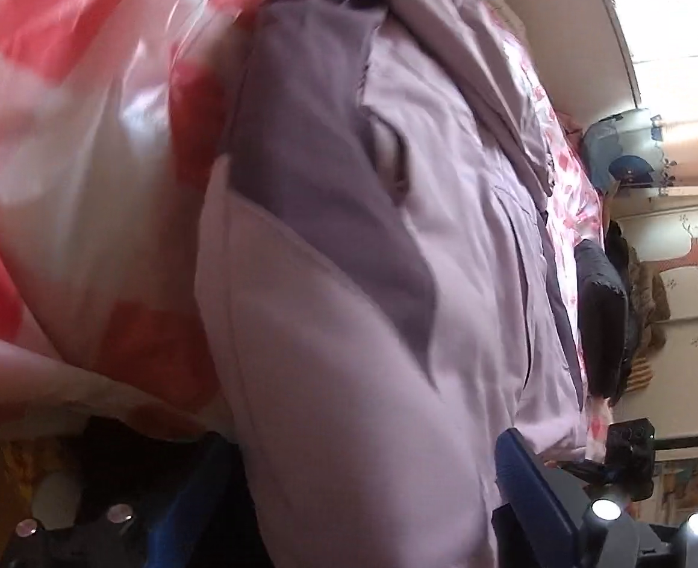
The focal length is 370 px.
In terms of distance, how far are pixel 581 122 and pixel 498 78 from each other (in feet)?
3.926

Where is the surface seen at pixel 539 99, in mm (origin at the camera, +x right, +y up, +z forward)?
(516, 537, 843)

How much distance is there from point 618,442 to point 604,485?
2.86 inches

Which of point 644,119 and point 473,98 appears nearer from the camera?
point 473,98

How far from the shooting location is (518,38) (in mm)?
812

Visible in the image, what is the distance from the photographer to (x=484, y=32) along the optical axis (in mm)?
305

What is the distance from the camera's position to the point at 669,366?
1142 millimetres

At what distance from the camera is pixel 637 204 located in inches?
54.10

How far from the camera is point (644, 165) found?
108.6 cm

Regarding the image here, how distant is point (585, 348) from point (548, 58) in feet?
3.286

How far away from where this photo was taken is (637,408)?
1.191m

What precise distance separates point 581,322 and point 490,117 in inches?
22.16

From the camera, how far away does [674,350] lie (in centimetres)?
114.7

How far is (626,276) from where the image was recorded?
3.912ft

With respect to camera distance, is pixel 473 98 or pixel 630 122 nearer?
pixel 473 98

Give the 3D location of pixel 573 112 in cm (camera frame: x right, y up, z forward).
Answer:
(85.5, 70.9, 114.4)
